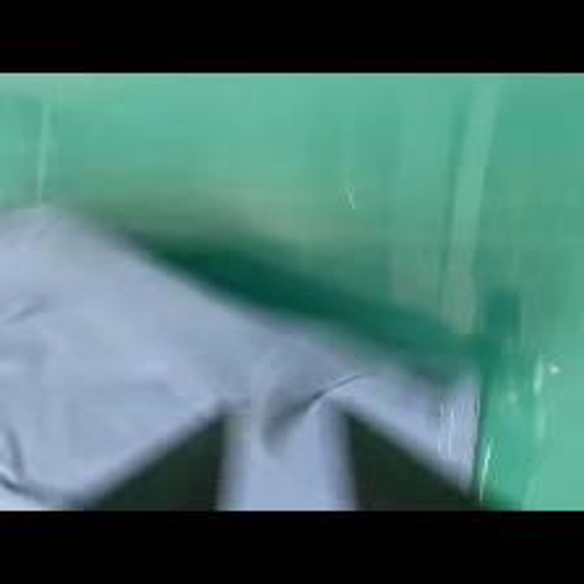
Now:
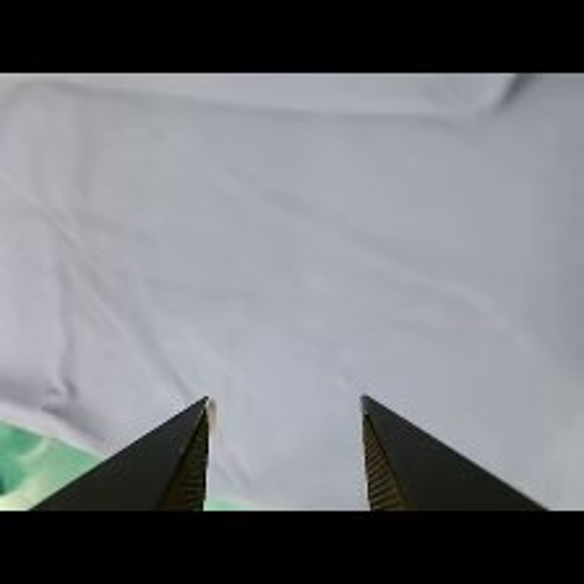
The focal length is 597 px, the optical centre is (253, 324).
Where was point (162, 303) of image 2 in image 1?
out of view
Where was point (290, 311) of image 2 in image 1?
out of view
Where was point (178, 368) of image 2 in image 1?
out of view
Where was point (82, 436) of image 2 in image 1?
out of view
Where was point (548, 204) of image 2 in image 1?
out of view
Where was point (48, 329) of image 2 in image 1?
out of view
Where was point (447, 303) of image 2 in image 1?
out of view
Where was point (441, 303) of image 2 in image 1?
out of view
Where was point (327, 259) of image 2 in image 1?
out of view
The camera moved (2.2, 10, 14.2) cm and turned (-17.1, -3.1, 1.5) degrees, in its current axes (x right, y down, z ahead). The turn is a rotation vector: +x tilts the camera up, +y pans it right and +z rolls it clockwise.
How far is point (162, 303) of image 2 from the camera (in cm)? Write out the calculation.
Match in image 1: out of view, so can't triangulate
Depth by eye: about 36.7 cm
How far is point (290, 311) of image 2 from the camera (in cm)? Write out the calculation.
Match in image 1: out of view, so can't triangulate
Depth by eye: about 33.5 cm
